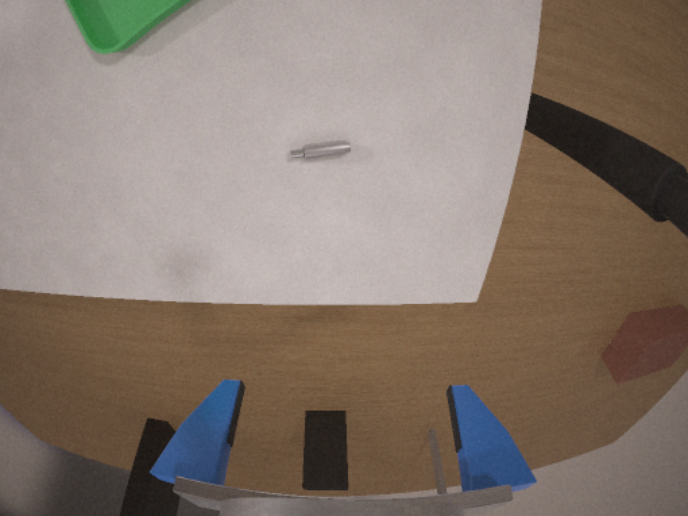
The spot at <321, 122> and the plug at <321, 150> are 3 cm apart.
The distance between the lens and the plug at <321, 150> is 28 cm.
Of the spot at <668, 274> and the spot at <321, 122>, the lower depth value goes to the spot at <321, 122>.
Measured from the camera, the closer of the spot at <140, 274> and the spot at <198, 130> is the spot at <198, 130>.
Between the spot at <74, 350> and the spot at <460, 239>, the greater distance from the camera belongs to the spot at <74, 350>.
Measured in 3D, the distance from the spot at <140, 274> to the spot at <668, 274> is 261 cm.
The photo places the spot at <227, 335> at a depth of 159 cm.
